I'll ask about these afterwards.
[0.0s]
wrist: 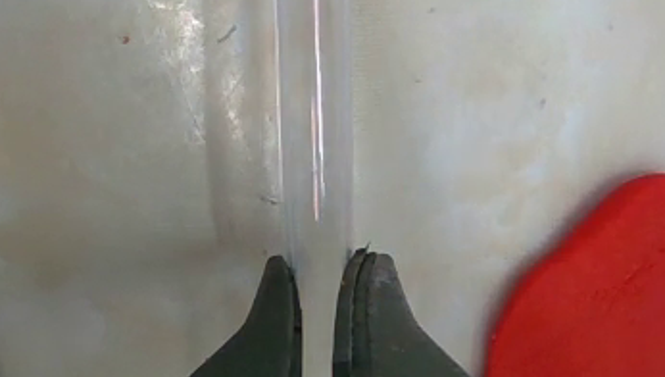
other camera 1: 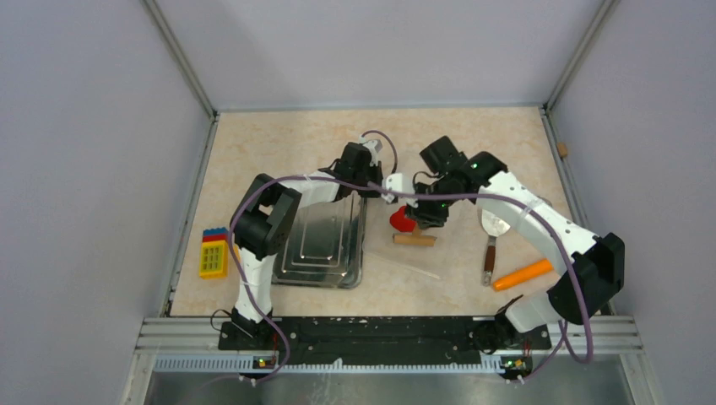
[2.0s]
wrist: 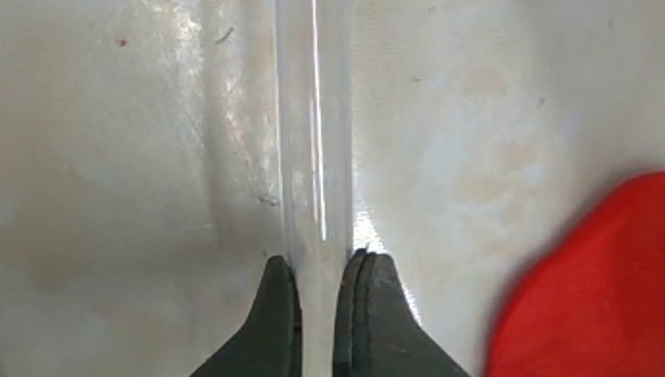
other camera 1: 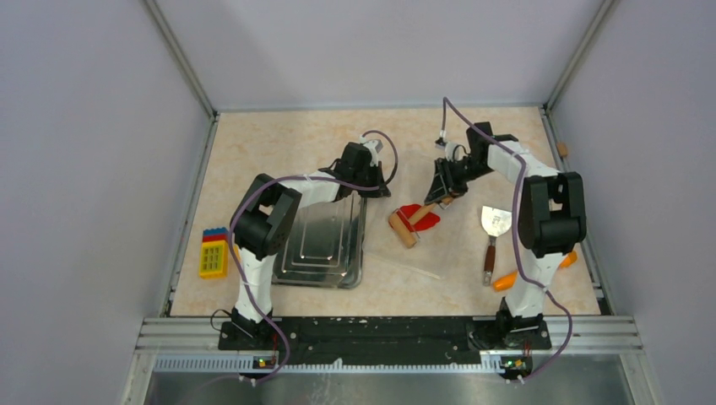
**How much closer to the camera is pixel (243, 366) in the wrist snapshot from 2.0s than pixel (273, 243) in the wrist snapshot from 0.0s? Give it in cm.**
6 centimeters.

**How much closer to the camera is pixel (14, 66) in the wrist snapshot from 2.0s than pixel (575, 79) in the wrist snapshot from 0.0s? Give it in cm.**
6 centimeters.

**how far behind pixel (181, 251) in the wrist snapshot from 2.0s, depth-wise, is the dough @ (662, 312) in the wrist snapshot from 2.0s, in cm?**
6 centimeters.

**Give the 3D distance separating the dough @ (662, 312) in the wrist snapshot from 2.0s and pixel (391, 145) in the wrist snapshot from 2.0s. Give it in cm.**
9 centimeters.

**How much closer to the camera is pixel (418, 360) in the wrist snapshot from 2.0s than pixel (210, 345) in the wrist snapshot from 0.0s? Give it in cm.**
5 centimeters.

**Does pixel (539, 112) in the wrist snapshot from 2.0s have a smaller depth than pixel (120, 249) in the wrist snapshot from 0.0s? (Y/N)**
N.

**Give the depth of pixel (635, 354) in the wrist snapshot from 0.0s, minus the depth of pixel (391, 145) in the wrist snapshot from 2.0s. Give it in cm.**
4 centimeters.

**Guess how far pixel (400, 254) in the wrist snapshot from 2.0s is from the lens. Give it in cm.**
17 centimeters.

